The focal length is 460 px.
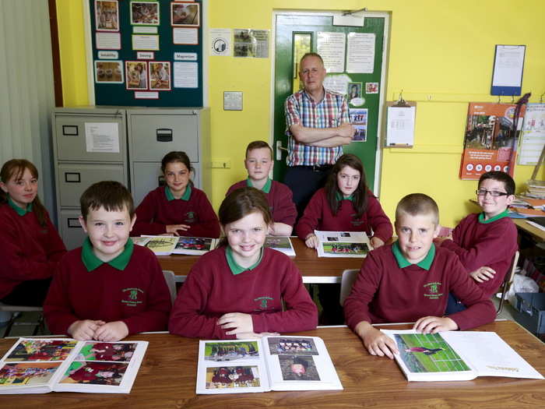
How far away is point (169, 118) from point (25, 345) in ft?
8.49

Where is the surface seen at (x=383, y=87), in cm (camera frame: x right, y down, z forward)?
(103, -108, 427)

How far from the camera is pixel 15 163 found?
2.51 meters

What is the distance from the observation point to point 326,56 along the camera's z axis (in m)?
4.22

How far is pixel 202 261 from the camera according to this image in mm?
1642

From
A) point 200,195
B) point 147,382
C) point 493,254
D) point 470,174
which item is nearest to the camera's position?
point 147,382

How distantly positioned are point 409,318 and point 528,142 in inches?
133

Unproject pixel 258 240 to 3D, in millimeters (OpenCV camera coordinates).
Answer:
(-48, 127, 1638)

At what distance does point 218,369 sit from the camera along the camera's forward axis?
1256 mm

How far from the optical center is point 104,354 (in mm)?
1309

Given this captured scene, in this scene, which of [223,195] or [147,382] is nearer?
[147,382]

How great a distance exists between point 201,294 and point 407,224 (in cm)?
81

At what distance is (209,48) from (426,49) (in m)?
1.94

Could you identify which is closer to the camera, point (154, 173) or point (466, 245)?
point (466, 245)

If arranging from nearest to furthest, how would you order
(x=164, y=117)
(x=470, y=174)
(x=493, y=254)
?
(x=493, y=254), (x=164, y=117), (x=470, y=174)

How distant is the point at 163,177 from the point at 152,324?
2.30 meters

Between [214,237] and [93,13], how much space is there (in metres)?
2.58

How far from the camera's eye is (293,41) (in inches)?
164

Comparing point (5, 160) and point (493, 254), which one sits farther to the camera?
point (5, 160)

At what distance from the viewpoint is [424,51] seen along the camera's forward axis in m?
4.15

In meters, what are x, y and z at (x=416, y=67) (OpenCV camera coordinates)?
(1.30, -1.24, 4.18)

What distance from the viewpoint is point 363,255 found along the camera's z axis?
2297 millimetres

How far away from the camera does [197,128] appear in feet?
12.2
